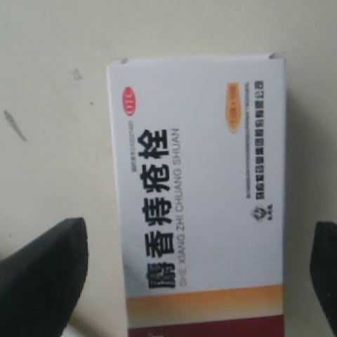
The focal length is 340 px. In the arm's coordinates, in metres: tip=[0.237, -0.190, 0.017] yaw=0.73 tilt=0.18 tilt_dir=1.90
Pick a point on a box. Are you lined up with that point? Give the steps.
Box: pixel (198, 176)
Spot straight below the gripper: (205, 244)
Gap right in the image ≈ -0.003 m
Gap up in the image ≈ 0.024 m
Image right, in the arm's axes = (cos(yaw), sin(yaw)) = (cos(0.73), sin(0.73)) = (0.745, 0.667)
Image up, in the arm's axes = (-sin(yaw), cos(yaw)) = (-0.667, 0.745)
Move = gap right · image right + gap up · image up = -0.003 · (0.745, 0.667) + 0.024 · (-0.667, 0.745) = (-0.018, 0.016) m
Target = tip + move = (0.237, -0.190) + (-0.018, 0.016) = (0.219, -0.174) m
Length of the move = √((-0.018)² + 0.016²) = 0.024 m
Lined up (within 0.02 m)? 0.024 ≥ 0.02, so no
